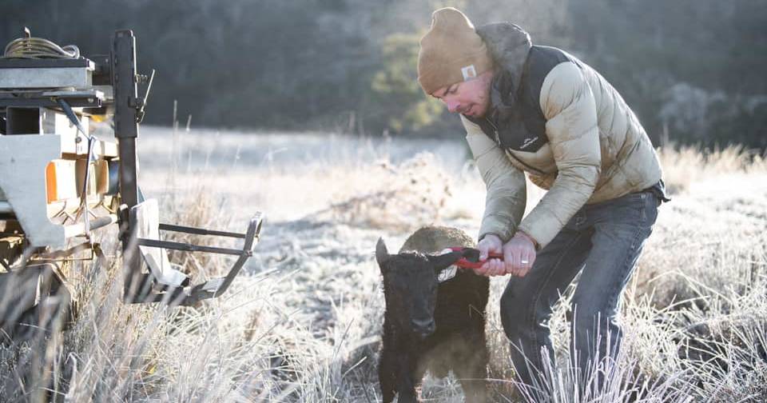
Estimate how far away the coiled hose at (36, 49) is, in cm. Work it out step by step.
Edges: (4, 49), (79, 50)
Actual span ≈ 34.0 cm
Apparent span = √((79 - 4)² + (50 - 49)²) = 75 px
Focal length ≈ 670 px
Distance from the camera = focal length × actual span / apparent span = 670 × 34.0 / 75 = 303.7 cm
